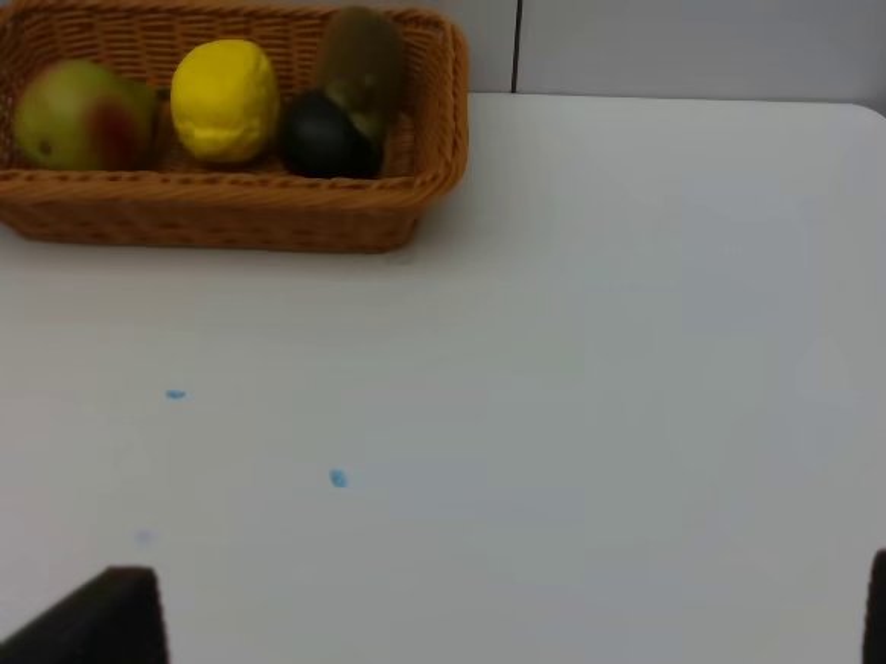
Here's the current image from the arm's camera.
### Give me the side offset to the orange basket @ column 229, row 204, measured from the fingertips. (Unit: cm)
left: 14.0 centimeters

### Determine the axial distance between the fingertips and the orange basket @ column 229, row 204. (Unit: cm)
38.7 centimeters

